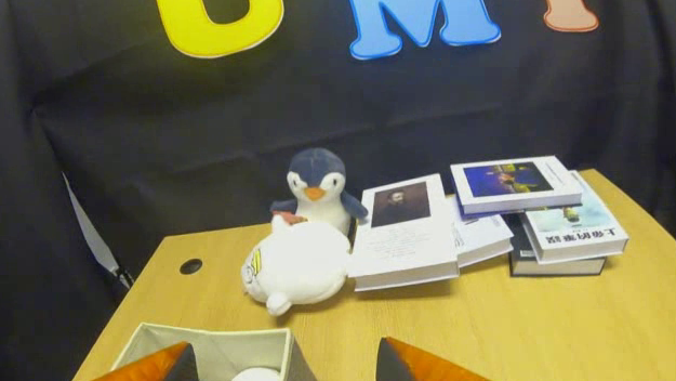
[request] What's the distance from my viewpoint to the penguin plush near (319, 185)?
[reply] 60.1 centimeters
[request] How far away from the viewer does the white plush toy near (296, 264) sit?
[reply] 52.7 centimeters
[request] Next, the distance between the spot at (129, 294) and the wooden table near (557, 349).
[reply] 85.1 centimeters
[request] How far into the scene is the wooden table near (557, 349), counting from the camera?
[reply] 36.7 centimeters
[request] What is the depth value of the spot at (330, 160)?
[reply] 61.8 centimeters
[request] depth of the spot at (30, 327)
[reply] 59.2 centimeters
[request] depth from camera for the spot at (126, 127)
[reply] 80.1 centimeters
